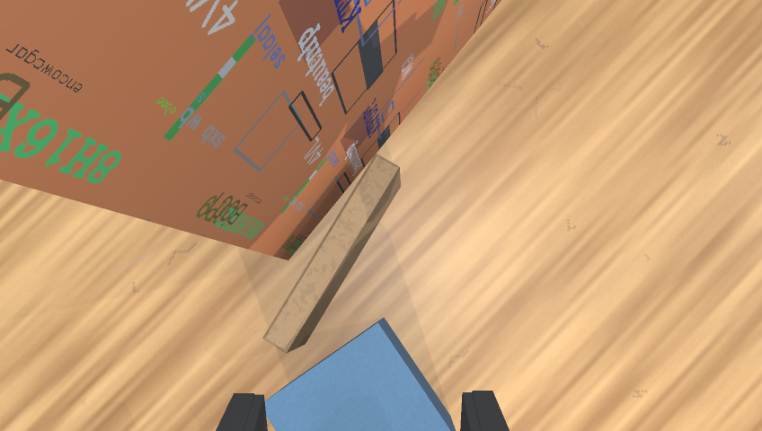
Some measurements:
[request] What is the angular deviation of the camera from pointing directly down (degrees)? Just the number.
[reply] 8
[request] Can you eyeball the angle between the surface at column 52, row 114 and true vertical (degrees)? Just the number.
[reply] 0
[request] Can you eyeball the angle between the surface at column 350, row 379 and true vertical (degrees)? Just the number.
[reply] 90
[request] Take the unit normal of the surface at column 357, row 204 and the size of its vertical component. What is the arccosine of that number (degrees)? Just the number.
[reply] 0
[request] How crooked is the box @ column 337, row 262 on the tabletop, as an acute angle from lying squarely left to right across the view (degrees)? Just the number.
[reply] 59
